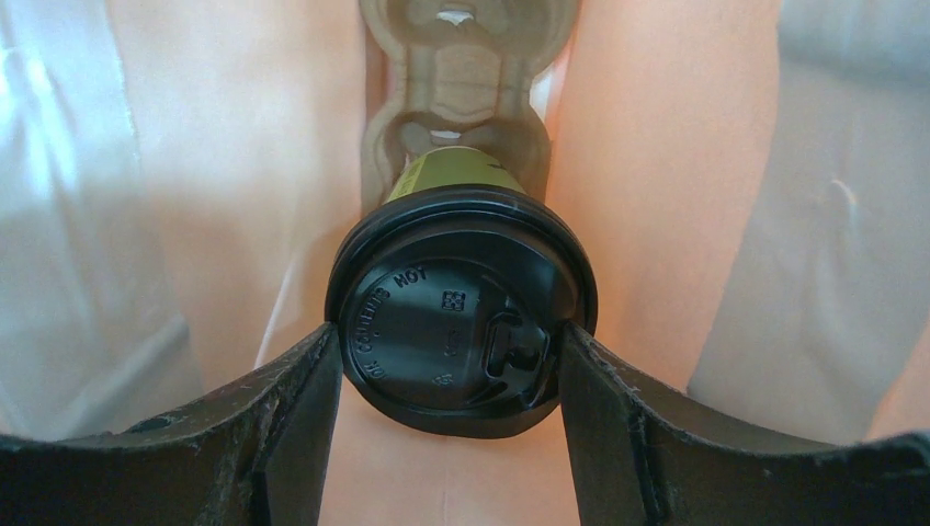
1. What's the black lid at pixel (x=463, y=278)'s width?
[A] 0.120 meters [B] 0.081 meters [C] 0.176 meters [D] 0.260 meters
B
